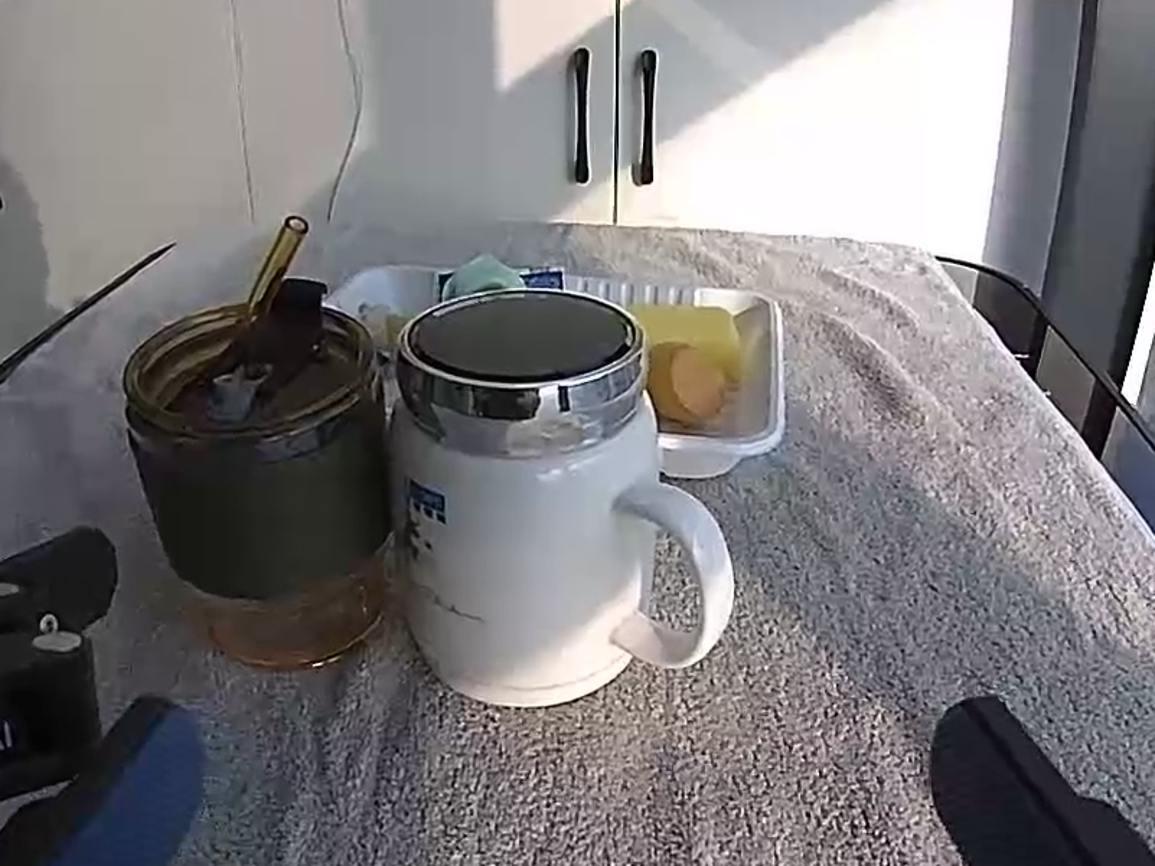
Q: If the white mug were nudged slightly to the left in the image, would the gap between it and the yellow sponge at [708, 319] in the photo shrink?
A: no
Q: If the picture were rotated 90 degrees clockwise, would the yellow sponge appear below or above the white mug?
A: below
Q: Going from the bottom of the image toward the top, which do you get to later: the yellow sponge or the white mug?
A: the yellow sponge
